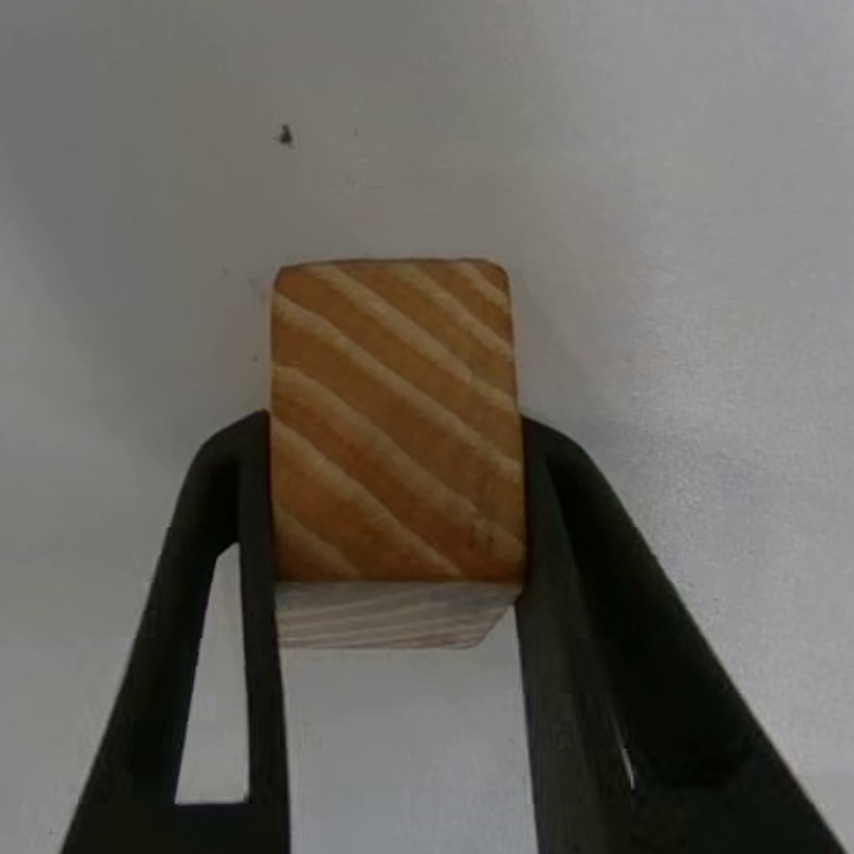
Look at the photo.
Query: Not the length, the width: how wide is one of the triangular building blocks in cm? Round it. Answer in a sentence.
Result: The span of one of the triangular building blocks from edge to edge is 2cm.
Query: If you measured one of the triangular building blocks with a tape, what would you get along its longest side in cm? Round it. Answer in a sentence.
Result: The longest visible dimension of one of the triangular building blocks is 4cm.
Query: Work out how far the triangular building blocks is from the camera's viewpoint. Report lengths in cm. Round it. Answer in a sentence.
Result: The z-distance from the camera to the triangular building blocks is 10cm.
